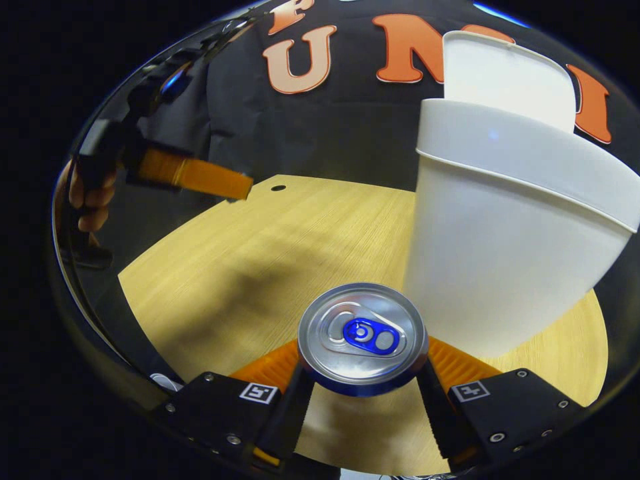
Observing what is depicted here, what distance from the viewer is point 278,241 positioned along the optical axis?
1.261 feet

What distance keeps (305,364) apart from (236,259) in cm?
29.6

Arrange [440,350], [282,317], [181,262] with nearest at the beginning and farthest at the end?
[440,350] → [282,317] → [181,262]

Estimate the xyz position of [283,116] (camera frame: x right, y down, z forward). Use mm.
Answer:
(-148, -471, 608)

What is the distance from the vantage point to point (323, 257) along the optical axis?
0.33m

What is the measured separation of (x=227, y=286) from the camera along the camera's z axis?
0.983 ft

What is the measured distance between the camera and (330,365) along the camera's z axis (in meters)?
0.08

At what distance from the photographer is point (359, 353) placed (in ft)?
0.28

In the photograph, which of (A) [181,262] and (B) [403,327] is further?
(A) [181,262]

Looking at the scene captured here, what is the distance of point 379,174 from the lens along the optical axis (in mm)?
572

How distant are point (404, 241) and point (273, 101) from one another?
2.224ft

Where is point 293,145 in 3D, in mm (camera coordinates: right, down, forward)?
(-103, -363, 668)

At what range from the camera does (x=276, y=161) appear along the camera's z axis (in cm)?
75.4

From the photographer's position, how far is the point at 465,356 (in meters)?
0.08

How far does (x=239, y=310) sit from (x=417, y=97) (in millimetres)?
604

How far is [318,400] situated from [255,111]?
34.87 inches

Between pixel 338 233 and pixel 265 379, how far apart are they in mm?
320

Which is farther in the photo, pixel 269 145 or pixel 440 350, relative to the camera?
pixel 269 145

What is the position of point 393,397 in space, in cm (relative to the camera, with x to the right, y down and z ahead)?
(6.2, 17.6, 14.5)

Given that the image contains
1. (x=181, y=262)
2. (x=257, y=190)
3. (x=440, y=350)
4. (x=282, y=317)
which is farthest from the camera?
(x=257, y=190)

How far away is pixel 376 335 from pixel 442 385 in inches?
1.74

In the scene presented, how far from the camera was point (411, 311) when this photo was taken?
0.299ft
